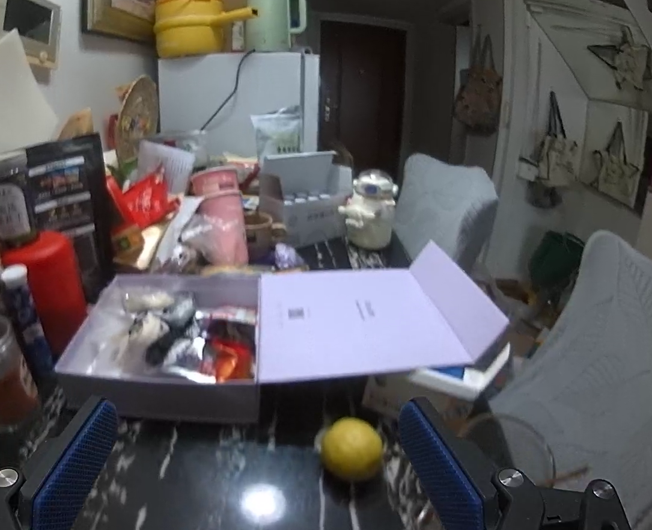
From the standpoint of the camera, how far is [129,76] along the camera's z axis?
937 millimetres

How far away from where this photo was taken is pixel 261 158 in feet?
2.496

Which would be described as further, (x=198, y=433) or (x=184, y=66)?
(x=184, y=66)

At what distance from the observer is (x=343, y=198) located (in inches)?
32.45

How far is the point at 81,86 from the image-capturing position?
2.248 ft

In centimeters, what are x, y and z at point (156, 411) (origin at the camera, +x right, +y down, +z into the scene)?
(-17.2, 15.2, 33.4)

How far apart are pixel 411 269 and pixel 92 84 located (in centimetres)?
87.5

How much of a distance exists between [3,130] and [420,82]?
3735 millimetres

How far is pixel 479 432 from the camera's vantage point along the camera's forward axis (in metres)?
0.249

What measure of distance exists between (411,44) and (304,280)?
388.2 cm

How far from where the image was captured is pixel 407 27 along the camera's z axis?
3323 millimetres

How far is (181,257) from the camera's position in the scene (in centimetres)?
52.8

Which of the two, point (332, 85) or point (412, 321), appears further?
point (332, 85)

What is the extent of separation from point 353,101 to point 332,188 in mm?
3240

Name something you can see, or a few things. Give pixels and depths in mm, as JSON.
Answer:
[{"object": "yellow lemon", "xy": [352, 449], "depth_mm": 286}, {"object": "black-and-white plush toy", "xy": [158, 328], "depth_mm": 371}, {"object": "lilac box", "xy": [158, 394], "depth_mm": 324}]

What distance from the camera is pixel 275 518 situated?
0.260 meters

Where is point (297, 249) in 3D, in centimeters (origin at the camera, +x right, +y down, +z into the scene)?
(-6.0, -3.3, 77.6)

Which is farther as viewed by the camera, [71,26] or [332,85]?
[332,85]
